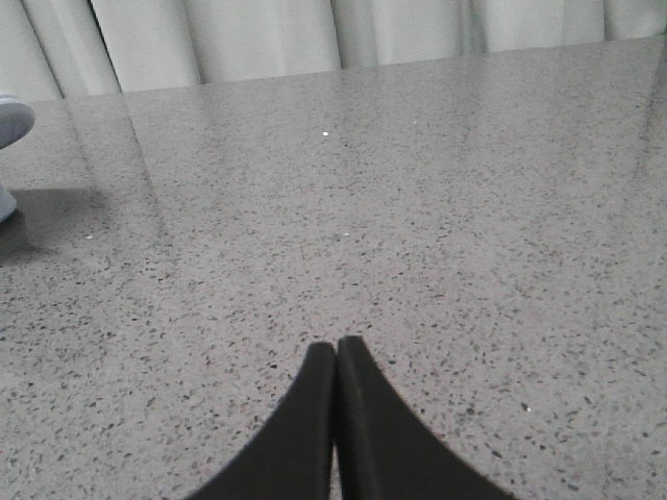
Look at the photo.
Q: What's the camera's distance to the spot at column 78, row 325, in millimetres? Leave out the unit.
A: 237
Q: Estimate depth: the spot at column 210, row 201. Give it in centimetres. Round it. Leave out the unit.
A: 33
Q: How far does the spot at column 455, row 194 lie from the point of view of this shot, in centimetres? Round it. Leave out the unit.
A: 30
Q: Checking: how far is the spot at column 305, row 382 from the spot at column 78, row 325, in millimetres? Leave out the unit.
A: 184
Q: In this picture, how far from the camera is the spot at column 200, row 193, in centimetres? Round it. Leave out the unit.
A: 35
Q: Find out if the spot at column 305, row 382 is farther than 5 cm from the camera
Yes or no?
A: Yes.
